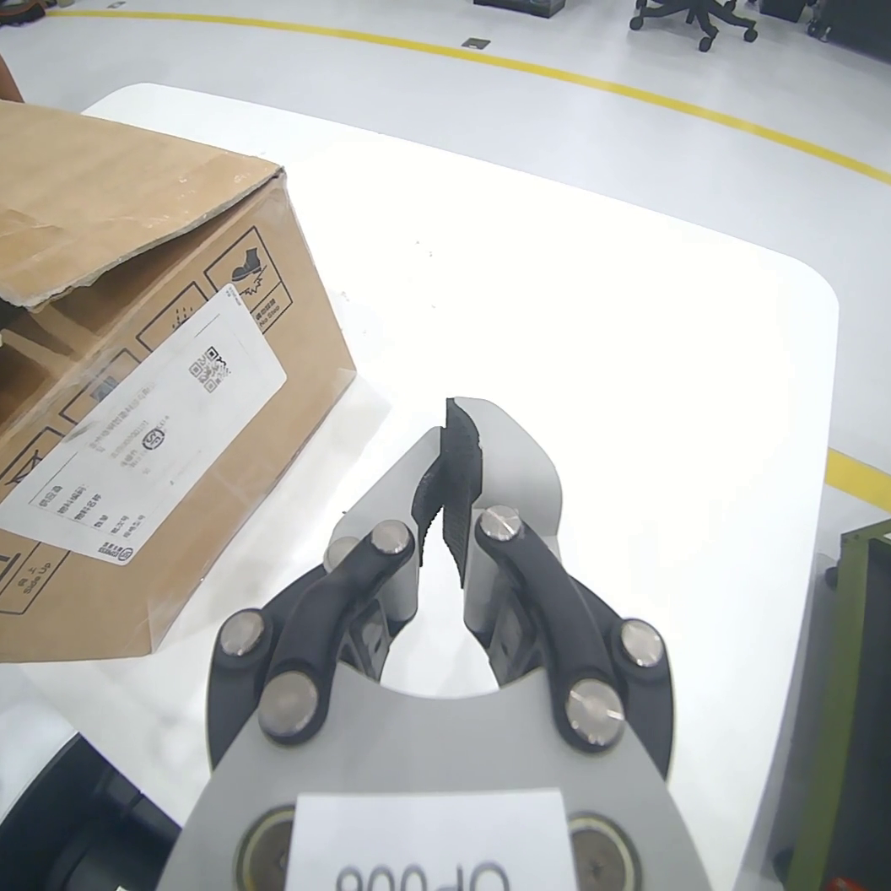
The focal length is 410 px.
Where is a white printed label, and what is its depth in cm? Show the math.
Pixel: (137, 439)
Edges: (52, 544), (262, 334)
Apparent span = sqrt((262 - 52)^2 + (544 - 334)^2) = 297 px
Physical span ≈ 12.8 cm
Distance = focal length * physical span / apparent span = 410 * 12.8 / 297 = 17.7 cm
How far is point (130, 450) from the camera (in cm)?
17.4
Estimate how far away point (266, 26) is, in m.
2.06
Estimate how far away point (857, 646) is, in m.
0.63
